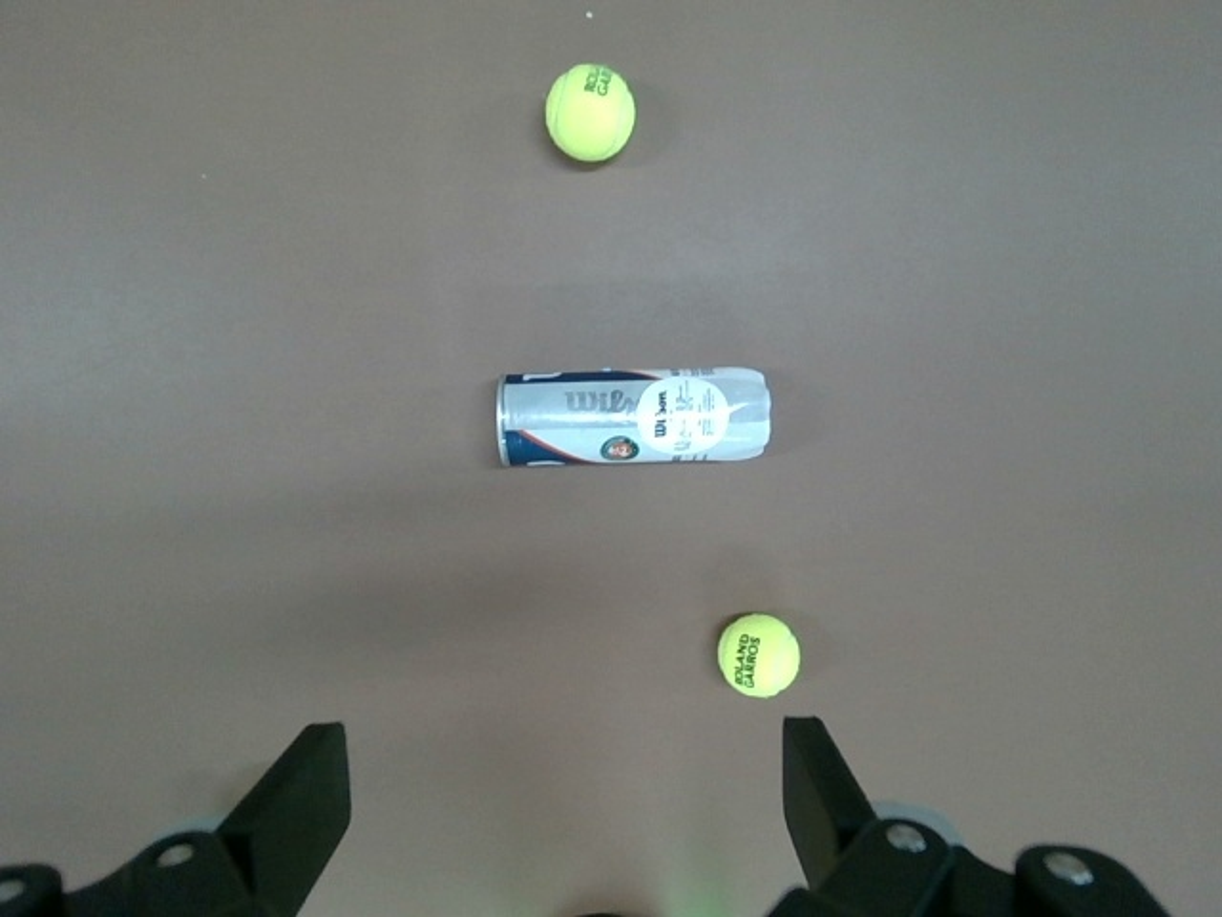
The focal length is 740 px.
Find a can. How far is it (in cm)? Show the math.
Location: (608, 415)
Opposite edges: (497, 419), (768, 413)
Size in pixels = sqrt((768 - 497)**2 + (419 - 413)**2) = 271 px
Physical size ~ 20.8 cm
Distance from the camera = focal length * physical size / size in pixels = 740 * 20.8 / 271 = 56.8 cm
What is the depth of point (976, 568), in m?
0.660
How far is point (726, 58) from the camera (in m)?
0.595
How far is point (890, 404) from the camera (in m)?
0.637
